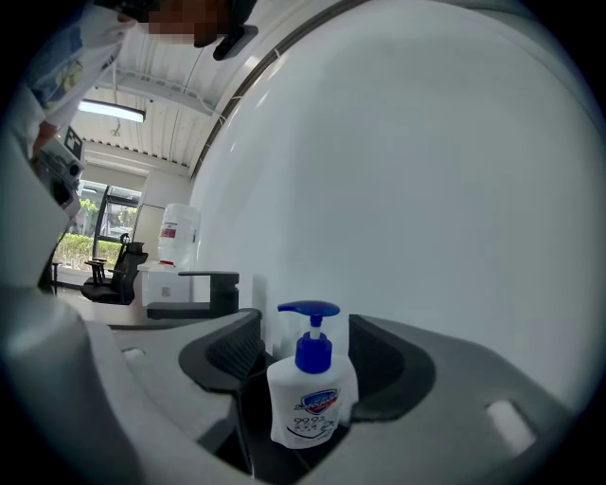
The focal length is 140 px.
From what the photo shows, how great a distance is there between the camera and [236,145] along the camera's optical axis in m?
0.56

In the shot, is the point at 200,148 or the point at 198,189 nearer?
the point at 198,189

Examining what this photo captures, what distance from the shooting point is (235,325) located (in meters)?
0.06

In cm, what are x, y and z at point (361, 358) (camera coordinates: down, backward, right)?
(7.0, -7.0, 3.5)

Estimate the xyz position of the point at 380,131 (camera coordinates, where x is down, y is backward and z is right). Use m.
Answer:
(-0.132, -0.130, 0.089)

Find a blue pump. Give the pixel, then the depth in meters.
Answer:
[313, 354], 0.102 meters

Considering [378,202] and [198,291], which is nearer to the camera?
[378,202]

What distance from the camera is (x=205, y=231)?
2.138 ft

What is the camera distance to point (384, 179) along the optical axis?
0.413 ft

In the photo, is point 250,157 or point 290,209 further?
point 250,157

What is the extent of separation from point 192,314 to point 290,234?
0.20 metres

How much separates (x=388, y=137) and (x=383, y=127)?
0.02 metres

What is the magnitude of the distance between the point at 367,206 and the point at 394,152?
0.218 ft

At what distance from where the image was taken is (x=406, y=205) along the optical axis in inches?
4.36

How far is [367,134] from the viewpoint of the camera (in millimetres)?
141

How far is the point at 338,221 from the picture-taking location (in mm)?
158

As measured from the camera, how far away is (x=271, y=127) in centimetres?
32.9

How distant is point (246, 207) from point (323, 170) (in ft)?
0.74
